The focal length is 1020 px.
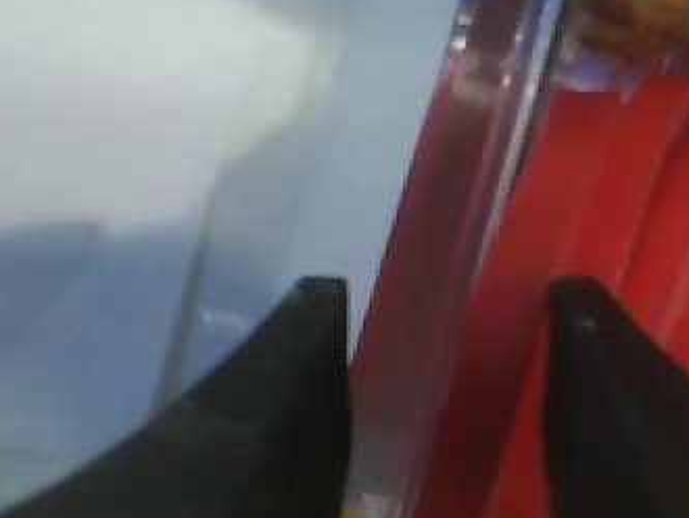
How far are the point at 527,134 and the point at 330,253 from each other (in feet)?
0.197

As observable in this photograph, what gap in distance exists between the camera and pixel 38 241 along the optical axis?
0.546 ft

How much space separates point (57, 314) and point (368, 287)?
0.051 m

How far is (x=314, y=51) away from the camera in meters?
0.166

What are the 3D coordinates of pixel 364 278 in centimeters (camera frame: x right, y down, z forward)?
(0.4, 0.3, 18.2)

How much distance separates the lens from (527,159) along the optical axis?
12.6cm

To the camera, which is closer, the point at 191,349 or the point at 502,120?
the point at 502,120

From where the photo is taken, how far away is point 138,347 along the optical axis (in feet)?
0.578

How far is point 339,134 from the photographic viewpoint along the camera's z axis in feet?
0.565

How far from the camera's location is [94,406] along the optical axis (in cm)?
17.8

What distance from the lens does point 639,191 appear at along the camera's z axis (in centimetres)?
13.3

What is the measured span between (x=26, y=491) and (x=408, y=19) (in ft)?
0.327

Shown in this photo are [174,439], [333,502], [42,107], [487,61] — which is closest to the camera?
[174,439]

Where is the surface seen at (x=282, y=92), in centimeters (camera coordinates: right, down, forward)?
(-1.0, -2.7, 16.7)

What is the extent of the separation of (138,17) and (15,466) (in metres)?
0.076

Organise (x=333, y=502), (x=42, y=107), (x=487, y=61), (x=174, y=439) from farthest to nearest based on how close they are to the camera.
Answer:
(x=42, y=107)
(x=487, y=61)
(x=333, y=502)
(x=174, y=439)

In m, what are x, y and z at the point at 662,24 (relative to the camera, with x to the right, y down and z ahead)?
(0.036, -0.027, 0.112)

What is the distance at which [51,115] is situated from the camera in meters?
0.160

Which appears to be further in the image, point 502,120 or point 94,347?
point 94,347

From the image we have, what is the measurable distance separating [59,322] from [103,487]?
3.92 inches

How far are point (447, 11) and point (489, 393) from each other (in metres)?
0.071

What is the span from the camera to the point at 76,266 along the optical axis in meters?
0.169
